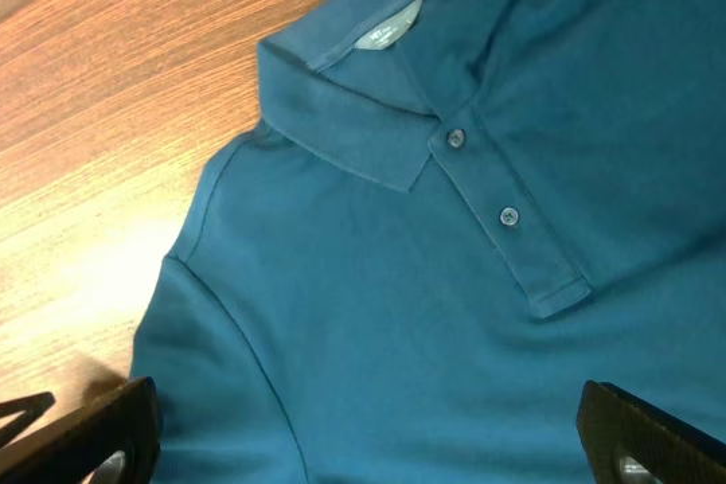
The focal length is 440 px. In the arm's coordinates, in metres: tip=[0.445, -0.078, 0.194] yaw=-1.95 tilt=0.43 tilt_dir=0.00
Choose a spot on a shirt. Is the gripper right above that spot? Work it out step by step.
Shirt: pixel (426, 270)
Spot straight below the gripper: (431, 283)
Gap right in the image ≈ -0.003 m
Gap up in the image ≈ 0.008 m
Image right, in the arm's axes = (cos(yaw), sin(yaw)) = (cos(-1.95), sin(-1.95)) = (-0.370, -0.929)
Image up, in the arm's axes = (-sin(yaw), cos(yaw)) = (0.929, -0.370)
Move = gap right × image right + gap up × image up = -0.003 × (-0.370, -0.929) + 0.008 × (0.929, -0.370) = (0.009, 0.000) m
Target = tip + move = (0.445, -0.078) + (0.009, 0.000) = (0.454, -0.078) m
Distance to move = √(0.009² + 0.000²) = 0.009 m
Lined up (within 0.02 m)? 0.009 < 0.02, so yes
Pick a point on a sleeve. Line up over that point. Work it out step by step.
Sleeve: pixel (229, 442)
Spot straight below the gripper: (431, 283)
Gap right in the image ≈ -0.151 m
Gap up in the image ≈ -0.127 m
Image right, in the arm's axes = (cos(yaw), sin(yaw)) = (cos(-1.95), sin(-1.95)) = (-0.370, -0.929)
Image up, in the arm's axes = (-sin(yaw), cos(yaw)) = (0.929, -0.370)
Move = gap right × image right + gap up × image up = -0.151 × (-0.370, -0.929) + (-0.127) × (0.929, -0.370) = (-0.062, 0.187) m
Target = tip + move = (0.445, -0.078) + (-0.062, 0.187) = (0.383, 0.109) m
Distance to move = √((-0.062)² + 0.187²) = 0.197 m
Lined up to begin with (within 0.02 m)? 0.197 ≥ 0.02, so no
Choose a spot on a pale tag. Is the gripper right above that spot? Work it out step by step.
Pale tag: pixel (387, 32)
Spot straight below the gripper: (431, 283)
Gap right in the image ≈ -0.030 m
Gap up in the image ≈ 0.167 m
Image right, in the arm's axes = (cos(yaw), sin(yaw)) = (cos(-1.95), sin(-1.95)) = (-0.370, -0.929)
Image up, in the arm's axes = (-sin(yaw), cos(yaw)) = (0.929, -0.370)
Move = gap right × image right + gap up × image up = -0.030 × (-0.370, -0.929) + 0.167 × (0.929, -0.370) = (0.166, -0.034) m
Target = tip + move = (0.445, -0.078) + (0.166, -0.034) = (0.611, -0.112) m
Distance to move = √(0.166² + (-0.034)²) = 0.169 m
Lined up (within 0.02 m)? 0.169 ≥ 0.02, so no
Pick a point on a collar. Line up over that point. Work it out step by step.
Collar: pixel (366, 135)
Spot straight below the gripper: (431, 283)
Gap right in the image ≈ -0.045 m
Gap up in the image ≈ 0.100 m
Image right, in the arm's axes = (cos(yaw), sin(yaw)) = (cos(-1.95), sin(-1.95)) = (-0.370, -0.929)
Image up, in the arm's axes = (-sin(yaw), cos(yaw)) = (0.929, -0.370)
Move = gap right × image right + gap up × image up = -0.045 × (-0.370, -0.929) + 0.100 × (0.929, -0.370) = (0.110, 0.005) m
Target = tip + move = (0.445, -0.078) + (0.110, 0.005) = (0.555, -0.073) m
Distance to move = √(0.110² + 0.005²) = 0.110 m
Lined up to begin with (within 0.02 m)? 0.110 ≥ 0.02, so no
